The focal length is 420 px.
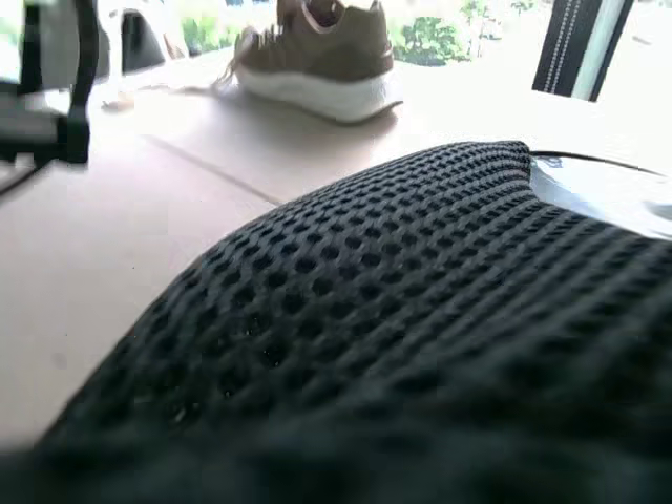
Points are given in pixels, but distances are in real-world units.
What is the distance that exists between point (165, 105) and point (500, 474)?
0.60 meters

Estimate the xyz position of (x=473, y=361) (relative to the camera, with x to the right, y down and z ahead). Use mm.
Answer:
(21, 16, 64)

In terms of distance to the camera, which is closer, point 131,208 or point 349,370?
point 349,370

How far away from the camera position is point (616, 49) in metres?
0.67

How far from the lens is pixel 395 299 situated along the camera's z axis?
0.257 ft

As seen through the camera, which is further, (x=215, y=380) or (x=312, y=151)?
(x=312, y=151)

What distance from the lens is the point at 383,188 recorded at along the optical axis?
0.11m

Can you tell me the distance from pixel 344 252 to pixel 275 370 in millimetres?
29

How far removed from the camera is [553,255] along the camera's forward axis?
0.09m

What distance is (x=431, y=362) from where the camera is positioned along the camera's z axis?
65 mm

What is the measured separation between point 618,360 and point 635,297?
0.01 m

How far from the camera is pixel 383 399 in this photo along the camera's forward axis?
61 millimetres

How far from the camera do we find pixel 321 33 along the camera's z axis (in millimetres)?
396

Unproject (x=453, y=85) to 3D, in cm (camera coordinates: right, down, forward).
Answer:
(14.8, -21.1, 51.3)

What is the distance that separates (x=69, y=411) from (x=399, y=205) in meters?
0.08

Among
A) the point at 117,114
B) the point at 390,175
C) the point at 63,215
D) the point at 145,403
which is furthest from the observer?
the point at 117,114

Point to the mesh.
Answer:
(420,314)

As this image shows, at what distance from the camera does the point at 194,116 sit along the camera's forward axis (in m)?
0.51
